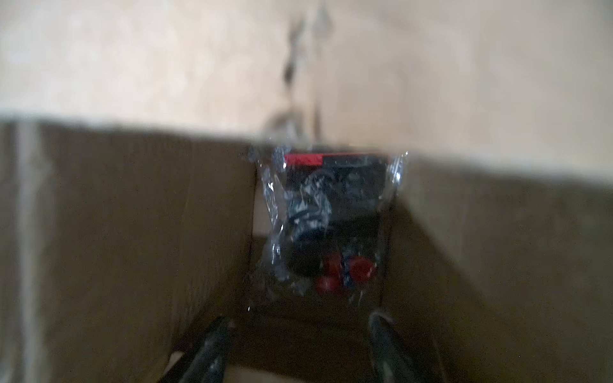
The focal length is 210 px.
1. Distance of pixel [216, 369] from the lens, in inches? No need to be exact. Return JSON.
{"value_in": 3}
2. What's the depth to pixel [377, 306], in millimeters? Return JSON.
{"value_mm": 171}
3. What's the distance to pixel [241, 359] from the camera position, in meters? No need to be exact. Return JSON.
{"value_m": 0.13}
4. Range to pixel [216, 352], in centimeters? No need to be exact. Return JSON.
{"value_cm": 8}
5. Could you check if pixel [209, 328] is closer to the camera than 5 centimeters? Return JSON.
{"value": false}
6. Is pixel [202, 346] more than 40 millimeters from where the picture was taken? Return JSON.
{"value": true}
